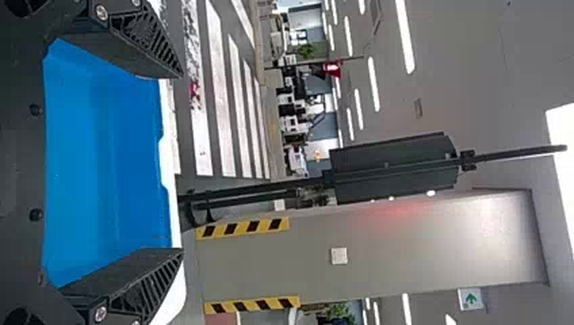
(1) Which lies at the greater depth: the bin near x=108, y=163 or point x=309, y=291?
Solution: Point x=309, y=291.
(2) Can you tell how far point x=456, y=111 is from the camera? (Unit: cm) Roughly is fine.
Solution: 325 cm.
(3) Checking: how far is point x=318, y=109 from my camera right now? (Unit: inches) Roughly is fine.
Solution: 384 in.
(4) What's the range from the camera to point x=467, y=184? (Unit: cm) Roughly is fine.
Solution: 316 cm.
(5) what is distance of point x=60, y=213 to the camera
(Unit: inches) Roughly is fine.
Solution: 14 in.
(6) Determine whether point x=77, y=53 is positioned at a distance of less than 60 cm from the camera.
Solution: Yes.
